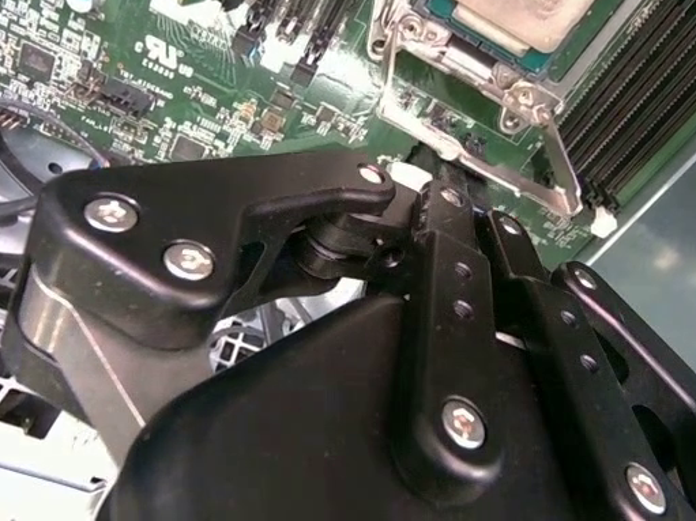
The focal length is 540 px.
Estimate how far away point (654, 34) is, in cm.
18.0
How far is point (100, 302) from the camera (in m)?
0.065
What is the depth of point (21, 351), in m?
0.074
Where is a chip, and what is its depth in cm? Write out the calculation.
Position in the image: (34, 61)
Endpoints: (19, 57), (52, 69)
Size in the image = sqrt((52 - 19)^2 + (69 - 57)^2) = 35 px
Actual size ≈ 1.2 cm
Depth = focal length * actual size / size in the image = 540 * 1.2 / 35 = 18.5 cm
